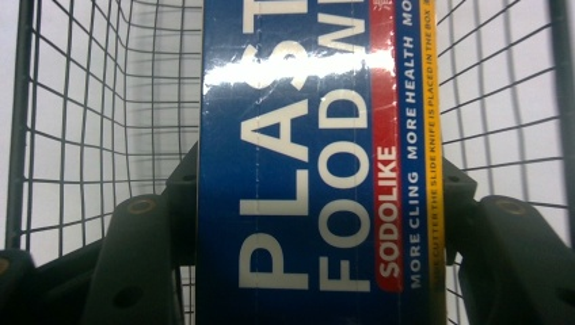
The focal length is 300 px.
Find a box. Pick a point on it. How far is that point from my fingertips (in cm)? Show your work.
Where the fingertips would meet: pixel (313, 167), depth ≈ 11.2 cm
Box: pixel (319, 163), depth ≈ 7.0 cm
Ahead = object depth - fingertip depth = 7.0 - 11.2 = -4.2 cm
Right of the fingertips ≈ -0.2 cm
Down from the fingertips ≈ -0.2 cm
Straight-line distance = sqrt(ahead^2 + right^2 + down^2) = sqrt((-4.2)^2 + (-0.2)^2 + (-0.2)^2) = 4.2 cm
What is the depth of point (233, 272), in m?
0.069
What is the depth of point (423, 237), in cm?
6.7
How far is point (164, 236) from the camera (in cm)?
6.3
